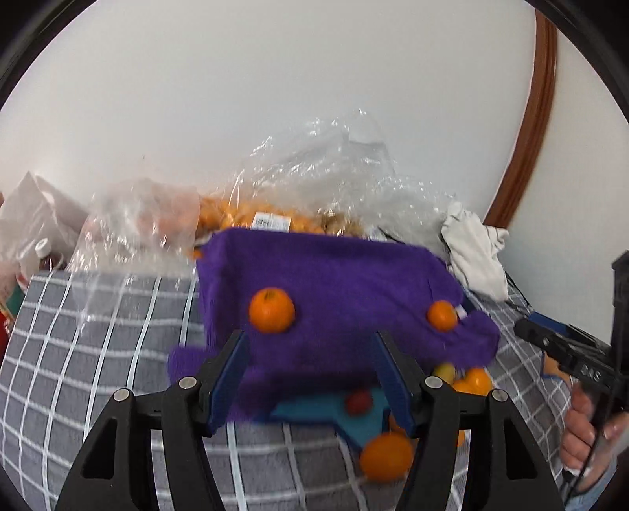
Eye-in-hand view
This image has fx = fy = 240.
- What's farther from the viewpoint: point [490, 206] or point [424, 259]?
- Point [490, 206]
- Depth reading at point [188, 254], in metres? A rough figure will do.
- Around 0.26 meters
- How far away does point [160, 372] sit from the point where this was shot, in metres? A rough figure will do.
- Around 0.16 meters
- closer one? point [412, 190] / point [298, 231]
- Point [298, 231]
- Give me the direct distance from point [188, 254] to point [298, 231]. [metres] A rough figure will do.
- Around 0.15 meters
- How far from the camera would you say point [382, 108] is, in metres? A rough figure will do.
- Around 0.36 meters
